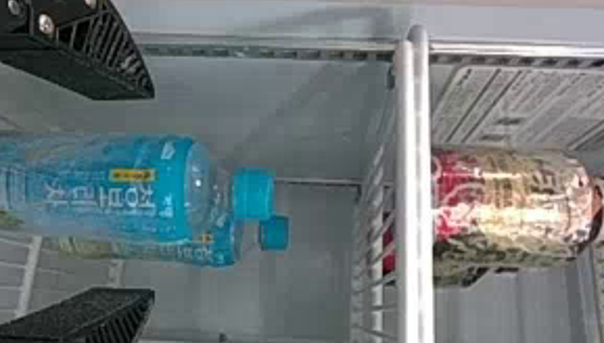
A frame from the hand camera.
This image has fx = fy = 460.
Input: Which one is closer to the lens, the point at (439, 218) or the point at (335, 229), in this image?
Output: the point at (439, 218)
Input: farther from camera: the point at (30, 291) than the point at (220, 61)? Answer yes or no.
Output: yes
Input: Which is the closer of the two, the point at (235, 70) or the point at (7, 38)?
Output: the point at (7, 38)
Input: The point at (375, 195) — depth (cm)?
Output: 37 cm
Input: Any idea how far the point at (30, 291) is from the point at (335, 229) (cm)?
Output: 32 cm
Input: distance from the point at (439, 218) to the point at (220, 61) (cm)?
Output: 17 cm
